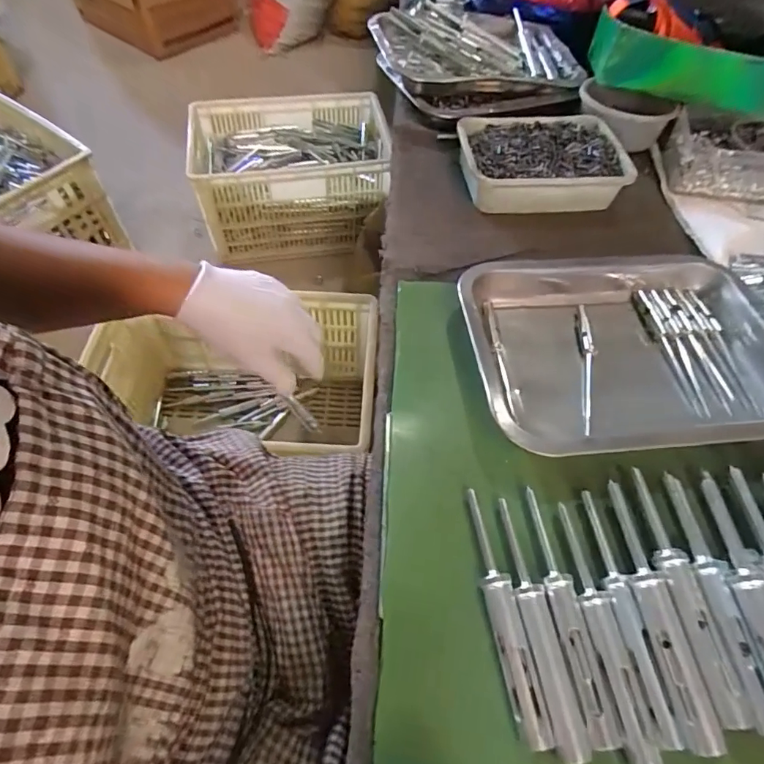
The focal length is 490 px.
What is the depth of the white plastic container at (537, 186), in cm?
54.4
